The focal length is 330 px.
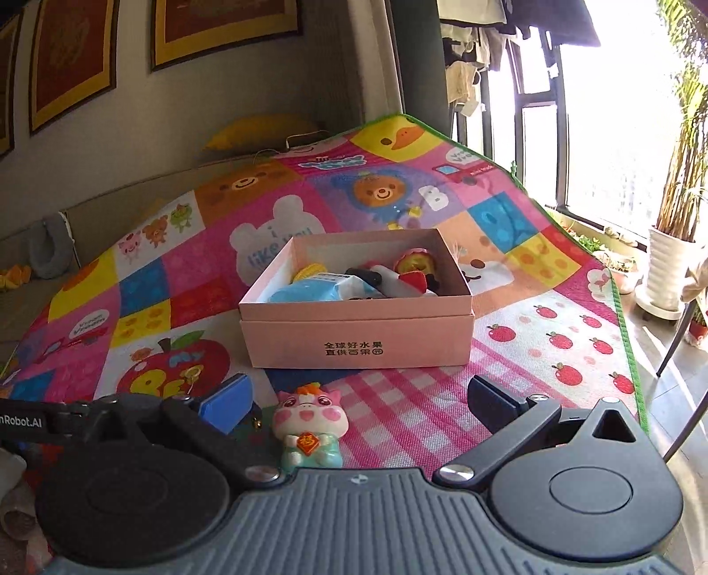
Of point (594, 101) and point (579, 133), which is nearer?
point (594, 101)

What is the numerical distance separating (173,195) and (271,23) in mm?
835

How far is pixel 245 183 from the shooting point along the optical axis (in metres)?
0.56

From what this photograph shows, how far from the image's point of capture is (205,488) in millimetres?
48

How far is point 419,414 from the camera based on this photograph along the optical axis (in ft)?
0.77

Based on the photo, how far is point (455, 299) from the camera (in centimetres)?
25.3

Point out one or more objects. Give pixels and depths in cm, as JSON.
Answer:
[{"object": "pink-and-green pig figurine", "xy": [307, 427], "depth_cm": 19.3}, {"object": "patchwork play mat", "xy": [176, 274], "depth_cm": 48.2}]

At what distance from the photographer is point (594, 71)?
1419mm

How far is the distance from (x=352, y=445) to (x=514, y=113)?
341.9cm

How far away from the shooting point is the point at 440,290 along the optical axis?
374 millimetres

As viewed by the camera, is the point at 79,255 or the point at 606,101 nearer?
the point at 79,255

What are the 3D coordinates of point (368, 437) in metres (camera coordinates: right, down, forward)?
(0.007, 0.098, 0.219)

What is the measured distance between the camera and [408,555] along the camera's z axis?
0.04 metres

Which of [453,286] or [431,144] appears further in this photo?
[431,144]

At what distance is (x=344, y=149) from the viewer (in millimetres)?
722

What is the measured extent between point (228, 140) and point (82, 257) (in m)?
0.87

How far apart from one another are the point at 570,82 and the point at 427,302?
270.8 cm

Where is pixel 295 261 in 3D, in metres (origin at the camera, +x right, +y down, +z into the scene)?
(-0.086, -0.051, 0.444)
